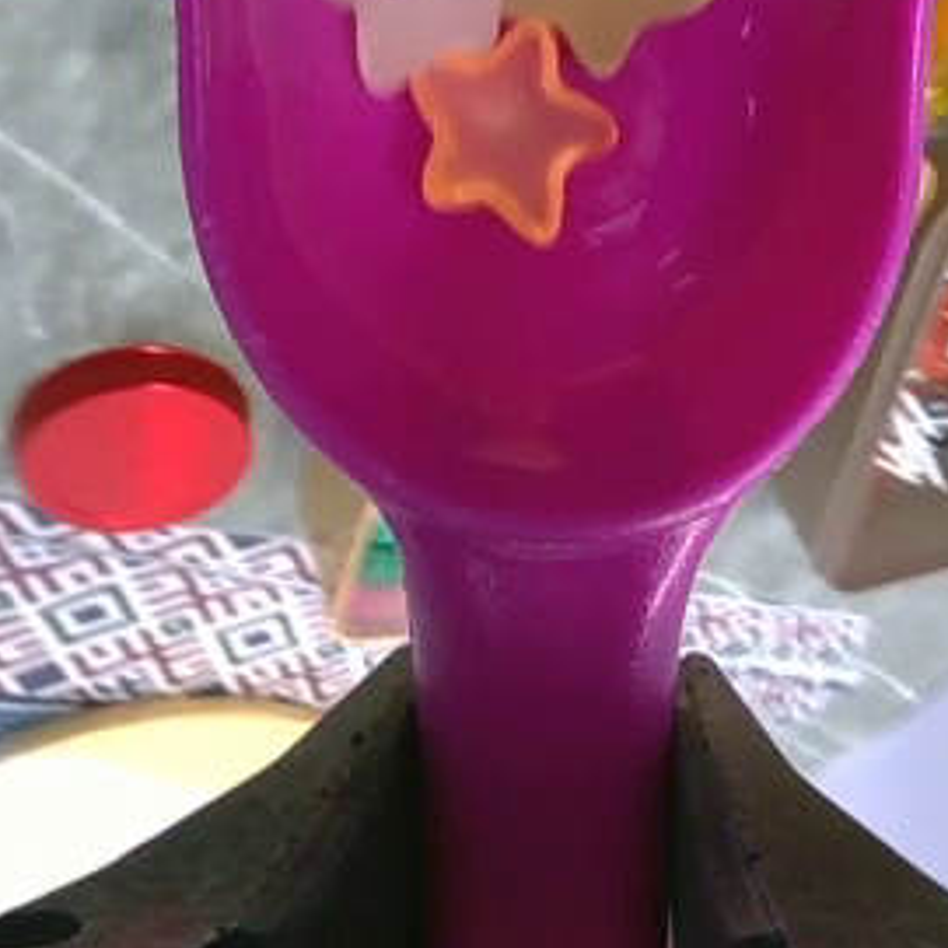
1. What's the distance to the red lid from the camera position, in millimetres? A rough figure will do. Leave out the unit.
365
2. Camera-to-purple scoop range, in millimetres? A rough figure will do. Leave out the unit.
105
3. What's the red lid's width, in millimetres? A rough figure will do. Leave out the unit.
60
